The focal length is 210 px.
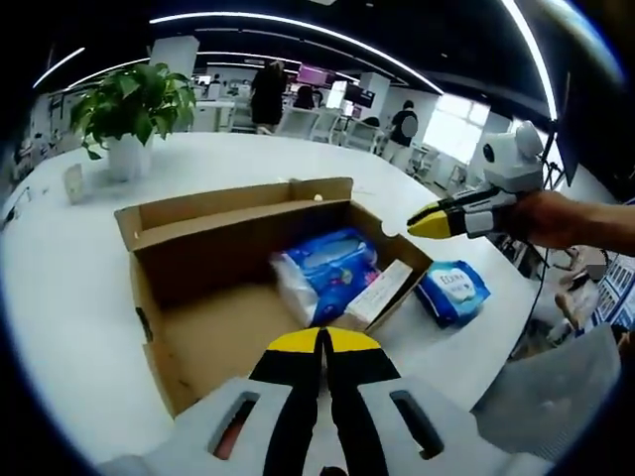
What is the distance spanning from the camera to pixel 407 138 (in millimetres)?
3179

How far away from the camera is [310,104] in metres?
2.50

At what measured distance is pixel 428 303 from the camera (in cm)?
29.8

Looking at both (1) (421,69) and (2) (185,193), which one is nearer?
(2) (185,193)

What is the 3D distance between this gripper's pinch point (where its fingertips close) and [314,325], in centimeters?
10.4

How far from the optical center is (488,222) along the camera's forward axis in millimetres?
165

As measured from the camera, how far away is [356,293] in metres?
0.23

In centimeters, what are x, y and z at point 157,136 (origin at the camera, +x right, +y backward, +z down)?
(-79.9, -67.1, -47.7)

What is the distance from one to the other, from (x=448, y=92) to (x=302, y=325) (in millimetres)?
6738

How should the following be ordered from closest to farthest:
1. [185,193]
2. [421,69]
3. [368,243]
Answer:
[368,243], [185,193], [421,69]

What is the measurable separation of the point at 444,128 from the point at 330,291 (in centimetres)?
612.9

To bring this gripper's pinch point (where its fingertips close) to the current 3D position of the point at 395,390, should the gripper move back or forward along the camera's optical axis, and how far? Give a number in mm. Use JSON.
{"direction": "back", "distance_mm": 72}

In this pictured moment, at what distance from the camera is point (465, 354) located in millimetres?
225

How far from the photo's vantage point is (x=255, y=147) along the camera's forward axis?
2.407 feet

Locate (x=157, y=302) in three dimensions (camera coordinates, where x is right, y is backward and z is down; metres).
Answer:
(-0.180, -0.163, 0.071)

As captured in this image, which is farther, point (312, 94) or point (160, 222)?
point (312, 94)

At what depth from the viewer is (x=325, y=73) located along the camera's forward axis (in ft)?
8.70

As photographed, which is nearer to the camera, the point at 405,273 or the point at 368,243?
the point at 405,273

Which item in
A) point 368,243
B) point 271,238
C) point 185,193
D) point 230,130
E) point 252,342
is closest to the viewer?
point 252,342

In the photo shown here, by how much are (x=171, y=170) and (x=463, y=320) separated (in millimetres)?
746

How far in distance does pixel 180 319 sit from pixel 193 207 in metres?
0.19

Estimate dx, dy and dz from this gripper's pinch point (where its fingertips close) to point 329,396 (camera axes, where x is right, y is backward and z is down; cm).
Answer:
(0.7, -3.8, 10.6)

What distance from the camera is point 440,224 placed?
0.645 ft

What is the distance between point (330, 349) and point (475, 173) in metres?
5.42

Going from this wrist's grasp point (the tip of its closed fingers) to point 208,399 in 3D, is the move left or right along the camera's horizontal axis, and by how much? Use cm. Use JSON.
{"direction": "left", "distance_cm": 3.5}

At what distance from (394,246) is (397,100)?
7.43 metres

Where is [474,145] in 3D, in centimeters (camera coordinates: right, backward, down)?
(366.6, -381.9, -223.7)
